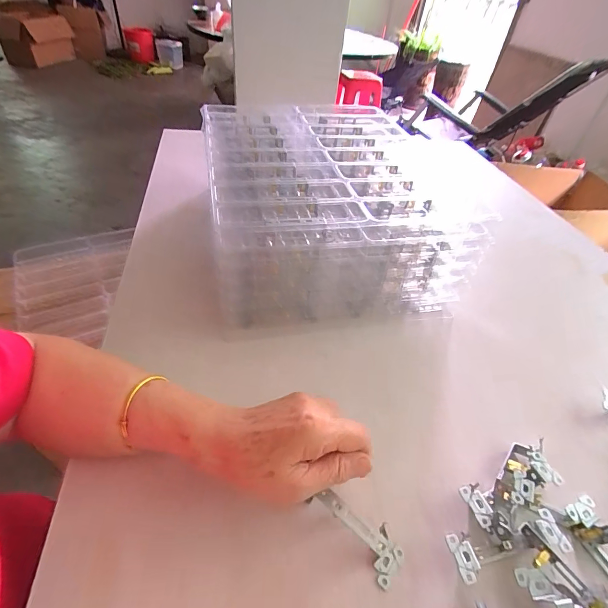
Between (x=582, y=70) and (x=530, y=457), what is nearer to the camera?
(x=530, y=457)

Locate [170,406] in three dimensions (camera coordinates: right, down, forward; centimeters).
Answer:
(-11.5, 8.9, 30.0)

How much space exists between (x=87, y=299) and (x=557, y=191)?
267.5 cm

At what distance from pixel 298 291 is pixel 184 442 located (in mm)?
231

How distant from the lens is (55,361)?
12.55 inches

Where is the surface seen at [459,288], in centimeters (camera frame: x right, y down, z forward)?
(21.9, -2.1, 49.1)

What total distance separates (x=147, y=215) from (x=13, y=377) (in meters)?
0.48

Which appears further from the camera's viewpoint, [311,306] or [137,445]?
[311,306]

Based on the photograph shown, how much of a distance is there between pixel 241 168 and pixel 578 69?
2.21 m

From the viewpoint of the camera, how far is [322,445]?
0.865 feet

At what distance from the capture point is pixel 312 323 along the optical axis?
18.97 inches

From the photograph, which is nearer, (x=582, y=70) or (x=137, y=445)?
(x=137, y=445)

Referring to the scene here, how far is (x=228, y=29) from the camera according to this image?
2113mm

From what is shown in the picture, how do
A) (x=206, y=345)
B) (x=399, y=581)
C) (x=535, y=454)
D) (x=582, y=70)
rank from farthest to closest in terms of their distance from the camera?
(x=582, y=70) → (x=206, y=345) → (x=535, y=454) → (x=399, y=581)

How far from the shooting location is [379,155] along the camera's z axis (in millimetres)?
572

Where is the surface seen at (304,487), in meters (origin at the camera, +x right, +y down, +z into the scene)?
(0.001, 0.137, 0.259)

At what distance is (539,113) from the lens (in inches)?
88.17

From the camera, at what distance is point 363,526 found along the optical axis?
292 mm

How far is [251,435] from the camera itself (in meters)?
0.27

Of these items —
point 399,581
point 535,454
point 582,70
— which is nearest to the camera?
point 399,581

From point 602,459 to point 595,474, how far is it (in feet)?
0.08

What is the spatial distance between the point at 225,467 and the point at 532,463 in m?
0.30

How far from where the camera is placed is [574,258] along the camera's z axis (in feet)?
2.23
